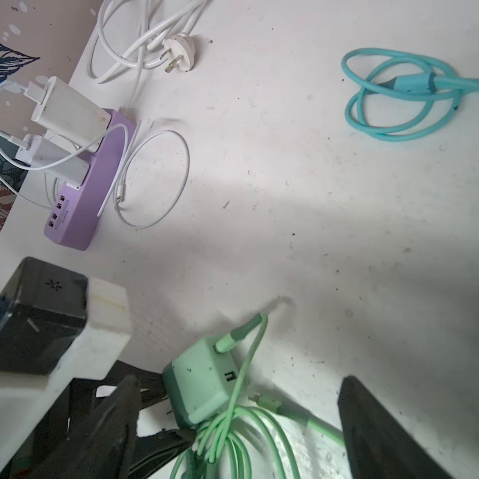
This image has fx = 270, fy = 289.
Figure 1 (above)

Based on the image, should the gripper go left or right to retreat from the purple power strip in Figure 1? Right.
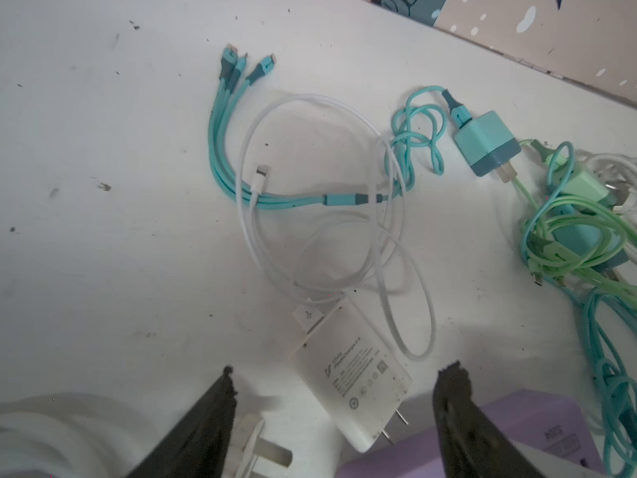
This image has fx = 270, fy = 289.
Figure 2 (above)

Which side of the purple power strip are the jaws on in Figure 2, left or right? Left.
